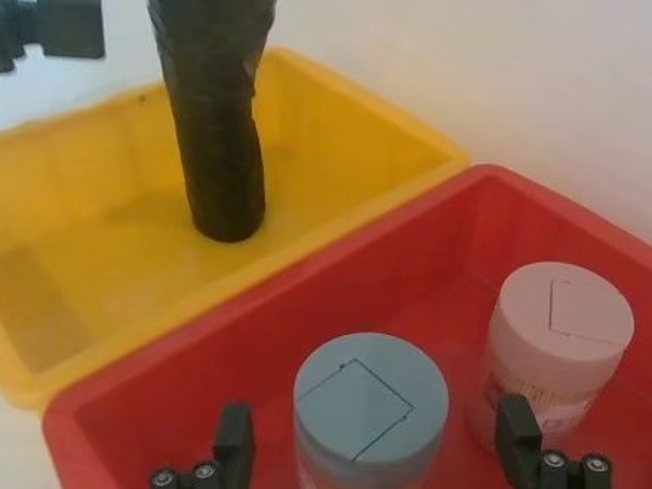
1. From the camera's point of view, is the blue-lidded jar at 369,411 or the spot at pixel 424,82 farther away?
the spot at pixel 424,82
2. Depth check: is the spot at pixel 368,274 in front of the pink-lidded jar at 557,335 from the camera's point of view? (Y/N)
N
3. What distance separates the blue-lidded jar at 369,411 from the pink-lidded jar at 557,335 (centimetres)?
about 7.8 cm
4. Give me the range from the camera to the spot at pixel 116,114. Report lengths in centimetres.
about 37.7 cm
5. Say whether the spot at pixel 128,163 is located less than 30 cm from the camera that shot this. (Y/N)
N
